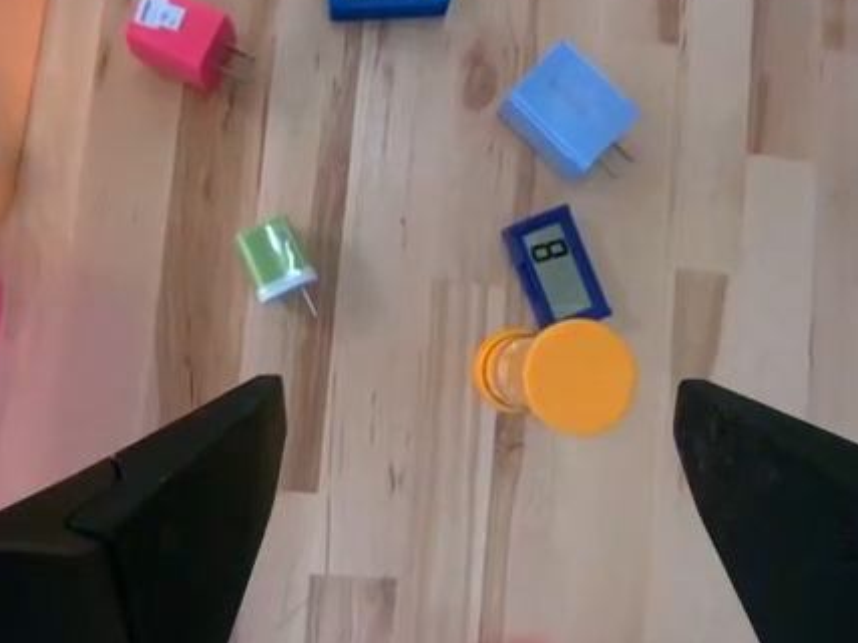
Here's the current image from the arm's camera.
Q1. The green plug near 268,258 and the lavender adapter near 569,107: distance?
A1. Around 16.6 cm.

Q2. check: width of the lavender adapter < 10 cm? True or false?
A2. True.

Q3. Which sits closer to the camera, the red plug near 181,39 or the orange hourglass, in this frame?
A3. the orange hourglass

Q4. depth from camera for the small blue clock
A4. About 33.7 cm.

